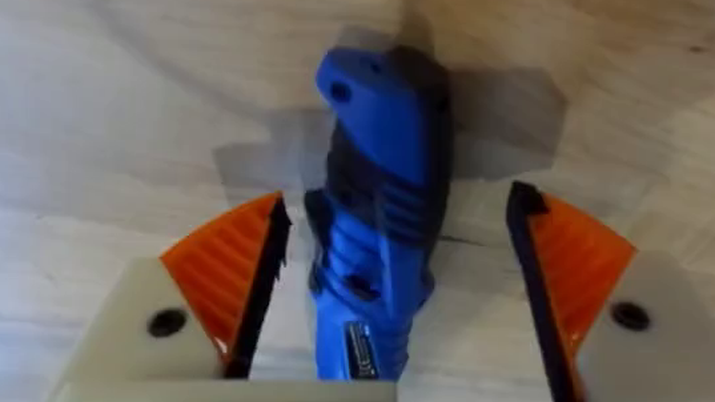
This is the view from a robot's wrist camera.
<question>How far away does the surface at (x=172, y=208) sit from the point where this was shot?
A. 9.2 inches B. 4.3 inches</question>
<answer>A</answer>
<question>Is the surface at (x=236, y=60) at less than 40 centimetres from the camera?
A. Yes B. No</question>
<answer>A</answer>
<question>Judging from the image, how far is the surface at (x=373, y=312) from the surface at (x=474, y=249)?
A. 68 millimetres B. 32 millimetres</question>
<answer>A</answer>
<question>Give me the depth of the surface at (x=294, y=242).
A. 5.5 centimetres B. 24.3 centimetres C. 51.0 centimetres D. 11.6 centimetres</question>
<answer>B</answer>
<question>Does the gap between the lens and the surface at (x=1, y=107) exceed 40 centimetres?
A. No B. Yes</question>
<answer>A</answer>
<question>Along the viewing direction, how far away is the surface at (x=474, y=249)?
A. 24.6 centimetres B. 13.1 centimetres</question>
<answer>A</answer>
